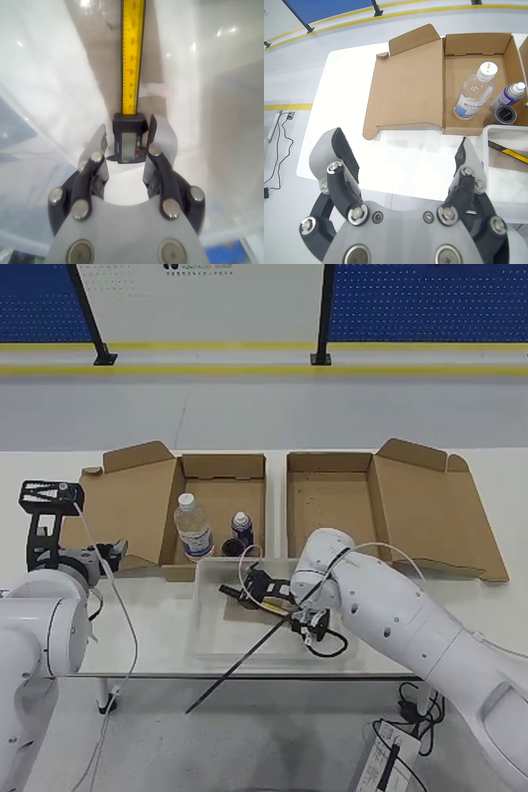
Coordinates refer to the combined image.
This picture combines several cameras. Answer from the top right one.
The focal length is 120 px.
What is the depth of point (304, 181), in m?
1.264
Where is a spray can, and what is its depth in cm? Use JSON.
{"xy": [508, 96], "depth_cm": 27.7}
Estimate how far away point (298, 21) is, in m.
2.216
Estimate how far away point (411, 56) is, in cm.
42.2
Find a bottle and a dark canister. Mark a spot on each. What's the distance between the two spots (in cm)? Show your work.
Bottle: pixel (475, 95), depth ≈ 24.6 cm
Dark canister: pixel (505, 116), depth ≈ 29.5 cm
Offset in the image plane ≈ 11.4 cm
Depth offset = 29.5 − 24.6 = 4.9 cm
Straight-line distance = √(offset in the image plane² + depth offset²) = √(11.4² + 4.9²) = 12.4 cm
